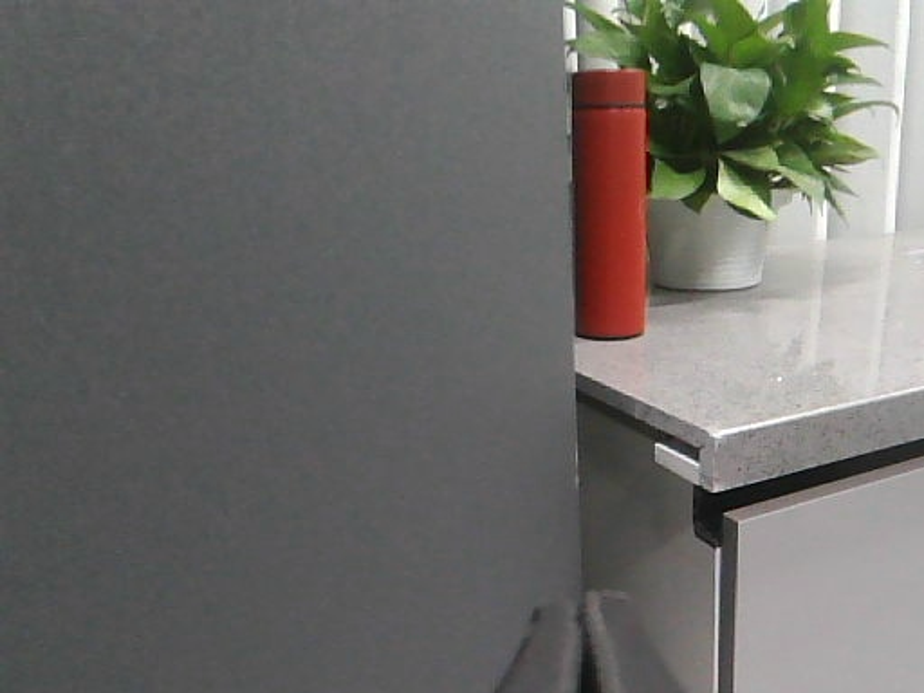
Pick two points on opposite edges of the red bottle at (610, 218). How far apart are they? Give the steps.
Actual span ≈ 25.7 cm
Edges: (610, 69), (610, 340)
Apparent span = 340 - 69 = 271 px
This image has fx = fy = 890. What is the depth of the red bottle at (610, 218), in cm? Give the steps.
Distance from the camera = focal length × actual span / apparent span = 890 × 25.7 / 271 = 84.4 cm
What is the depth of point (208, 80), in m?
0.385
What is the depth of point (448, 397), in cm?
49.8
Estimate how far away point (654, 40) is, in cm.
111.0
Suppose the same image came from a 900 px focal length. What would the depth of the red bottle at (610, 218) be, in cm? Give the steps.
Distance from the camera = focal length × actual span / apparent span = 900 × 25.7 / 271 = 85.4 cm
